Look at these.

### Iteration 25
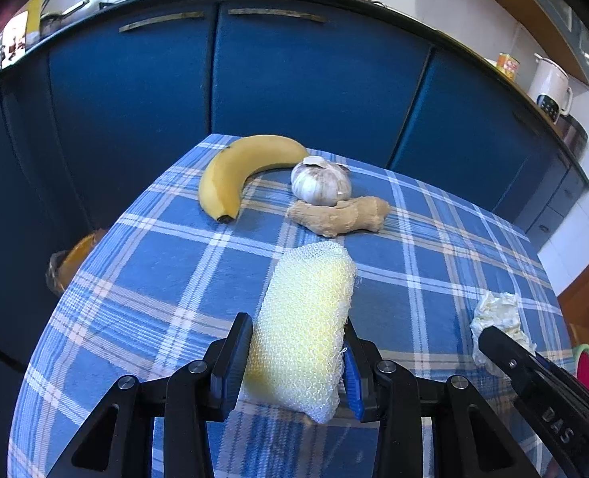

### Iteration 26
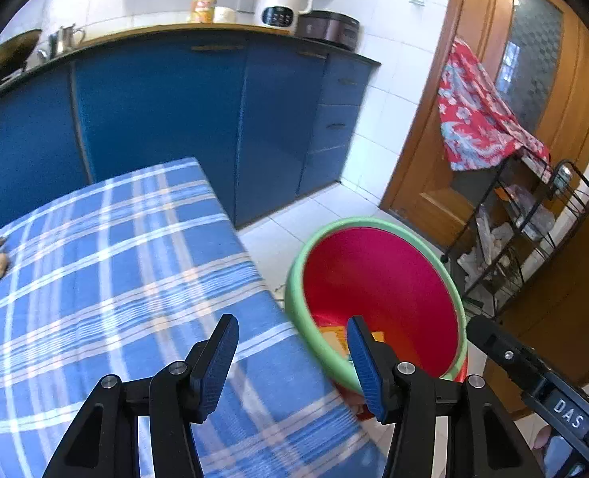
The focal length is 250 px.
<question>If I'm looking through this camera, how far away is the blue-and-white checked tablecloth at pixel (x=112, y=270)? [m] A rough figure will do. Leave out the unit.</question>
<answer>0.20</answer>
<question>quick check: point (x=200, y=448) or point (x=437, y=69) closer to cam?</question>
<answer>point (x=200, y=448)</answer>
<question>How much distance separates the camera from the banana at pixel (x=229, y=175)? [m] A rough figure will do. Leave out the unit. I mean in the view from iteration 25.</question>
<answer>0.19</answer>
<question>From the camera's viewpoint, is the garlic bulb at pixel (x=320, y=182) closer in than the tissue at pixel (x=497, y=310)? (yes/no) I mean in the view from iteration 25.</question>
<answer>no</answer>
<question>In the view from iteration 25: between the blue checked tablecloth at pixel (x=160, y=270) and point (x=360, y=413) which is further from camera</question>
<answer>blue checked tablecloth at pixel (x=160, y=270)</answer>
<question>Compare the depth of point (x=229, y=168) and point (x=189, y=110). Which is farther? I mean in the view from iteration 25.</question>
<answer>point (x=189, y=110)</answer>
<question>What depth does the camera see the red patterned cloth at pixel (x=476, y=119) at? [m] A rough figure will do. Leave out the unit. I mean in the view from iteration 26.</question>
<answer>0.74</answer>
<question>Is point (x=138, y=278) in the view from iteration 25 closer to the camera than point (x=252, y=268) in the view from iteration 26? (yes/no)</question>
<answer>yes</answer>
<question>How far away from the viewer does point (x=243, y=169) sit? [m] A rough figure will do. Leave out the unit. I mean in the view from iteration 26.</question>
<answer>0.85</answer>
